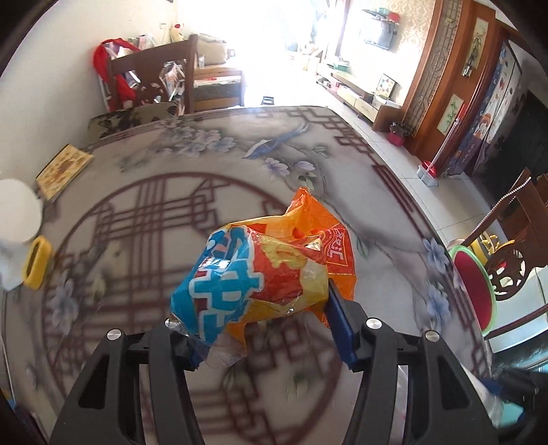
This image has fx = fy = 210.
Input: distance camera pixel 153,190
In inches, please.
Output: 11.3 inches
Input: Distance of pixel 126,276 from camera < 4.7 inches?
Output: no
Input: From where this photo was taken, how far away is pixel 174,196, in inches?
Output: 11.2 inches
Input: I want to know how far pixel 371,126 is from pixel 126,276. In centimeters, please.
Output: 278.2 centimeters
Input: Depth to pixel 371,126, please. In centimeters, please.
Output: 219.2 centimeters
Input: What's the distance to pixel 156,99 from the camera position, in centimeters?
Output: 64.3 centimeters
